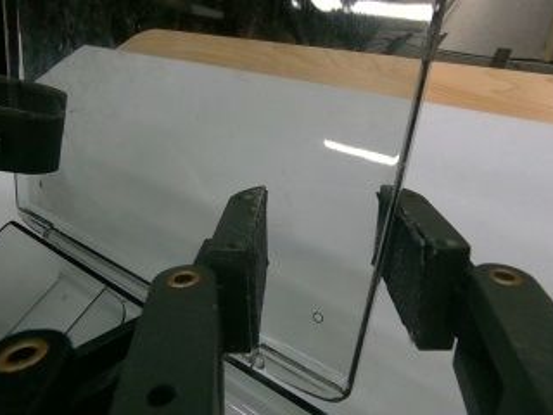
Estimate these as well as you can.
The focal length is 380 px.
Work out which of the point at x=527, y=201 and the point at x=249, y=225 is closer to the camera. The point at x=249, y=225.
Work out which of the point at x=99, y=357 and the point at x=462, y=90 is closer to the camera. The point at x=99, y=357.
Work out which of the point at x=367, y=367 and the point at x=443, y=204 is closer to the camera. The point at x=367, y=367.
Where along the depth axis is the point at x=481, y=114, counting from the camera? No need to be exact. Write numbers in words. Twenty-two centimetres.
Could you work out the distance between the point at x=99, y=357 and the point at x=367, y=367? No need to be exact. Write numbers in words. Eleven centimetres.
